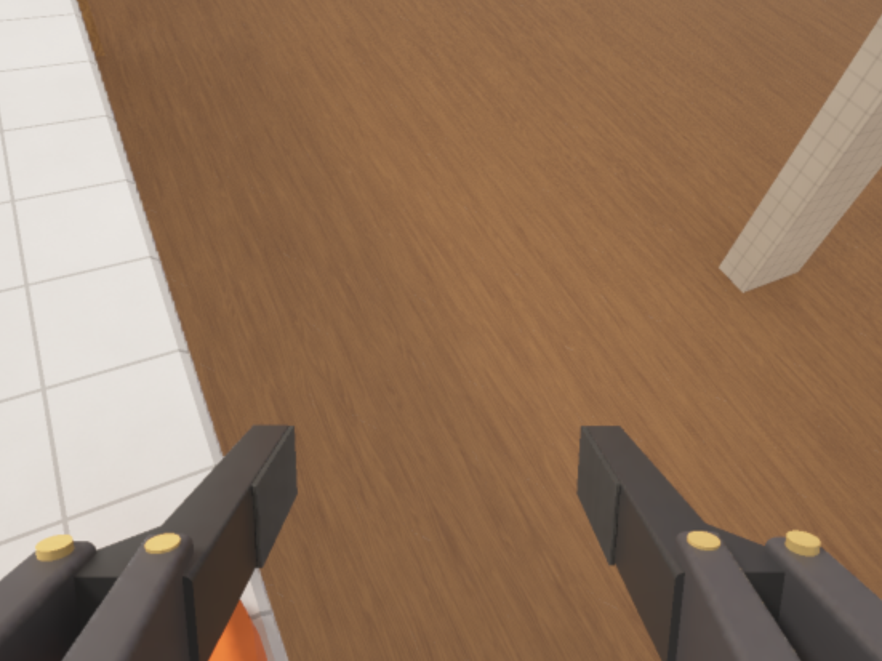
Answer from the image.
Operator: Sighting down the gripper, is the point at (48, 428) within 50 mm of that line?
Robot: No.
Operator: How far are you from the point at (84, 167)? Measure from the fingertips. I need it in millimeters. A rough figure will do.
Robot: 163
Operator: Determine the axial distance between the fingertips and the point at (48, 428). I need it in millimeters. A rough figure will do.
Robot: 13
